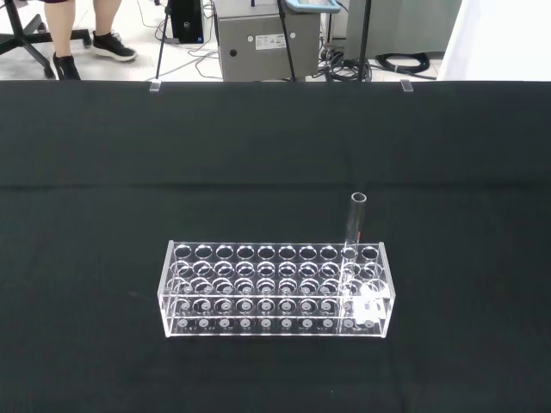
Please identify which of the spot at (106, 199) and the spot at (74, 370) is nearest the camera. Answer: spot at (74, 370)
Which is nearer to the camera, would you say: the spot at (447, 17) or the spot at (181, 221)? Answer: spot at (181, 221)
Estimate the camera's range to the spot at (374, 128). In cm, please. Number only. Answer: 93.9
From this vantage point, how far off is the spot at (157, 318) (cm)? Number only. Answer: 61.3
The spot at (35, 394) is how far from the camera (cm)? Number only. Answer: 54.0
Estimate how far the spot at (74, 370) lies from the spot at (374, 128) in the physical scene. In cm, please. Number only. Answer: 62.5
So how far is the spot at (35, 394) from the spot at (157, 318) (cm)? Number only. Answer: 14.3
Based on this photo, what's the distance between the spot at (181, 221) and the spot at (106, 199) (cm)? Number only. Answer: 12.5
